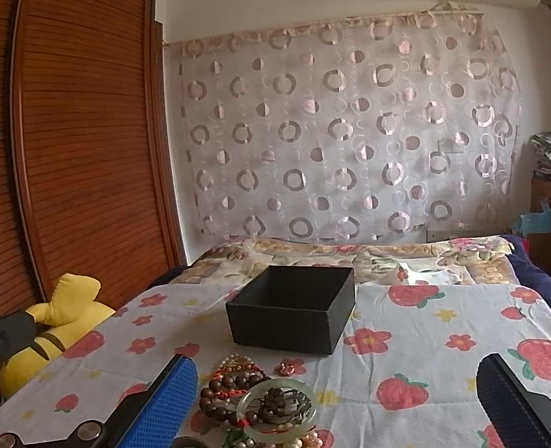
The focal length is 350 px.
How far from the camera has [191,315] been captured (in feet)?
1.66

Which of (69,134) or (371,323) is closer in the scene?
(371,323)

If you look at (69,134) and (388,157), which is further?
(388,157)

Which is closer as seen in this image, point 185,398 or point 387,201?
point 185,398

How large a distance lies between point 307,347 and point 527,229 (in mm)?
1740

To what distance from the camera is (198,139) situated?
2383 mm

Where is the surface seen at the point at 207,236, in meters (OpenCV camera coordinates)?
(-0.508, 0.084, 2.538)

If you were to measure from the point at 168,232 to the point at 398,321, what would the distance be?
51.33 inches

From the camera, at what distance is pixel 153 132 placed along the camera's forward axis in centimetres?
142.2

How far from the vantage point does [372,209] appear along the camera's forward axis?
2182mm

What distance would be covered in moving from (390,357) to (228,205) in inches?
85.37

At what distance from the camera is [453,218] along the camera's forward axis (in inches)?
79.68

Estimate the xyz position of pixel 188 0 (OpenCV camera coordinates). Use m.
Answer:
(-0.732, -1.698, 2.183)

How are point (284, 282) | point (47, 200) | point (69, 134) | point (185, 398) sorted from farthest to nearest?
point (69, 134)
point (47, 200)
point (284, 282)
point (185, 398)

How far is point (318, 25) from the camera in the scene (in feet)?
6.54

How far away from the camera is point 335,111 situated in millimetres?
2100

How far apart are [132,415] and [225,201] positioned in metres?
2.40

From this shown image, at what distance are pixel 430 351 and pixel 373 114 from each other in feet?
6.39

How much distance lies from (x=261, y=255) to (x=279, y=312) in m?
1.13

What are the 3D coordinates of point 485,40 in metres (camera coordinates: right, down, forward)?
(1.269, -1.245, 1.701)

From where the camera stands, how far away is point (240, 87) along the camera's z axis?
2220mm

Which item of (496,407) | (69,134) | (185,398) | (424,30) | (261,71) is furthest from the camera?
(261,71)

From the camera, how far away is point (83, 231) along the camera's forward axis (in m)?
1.03
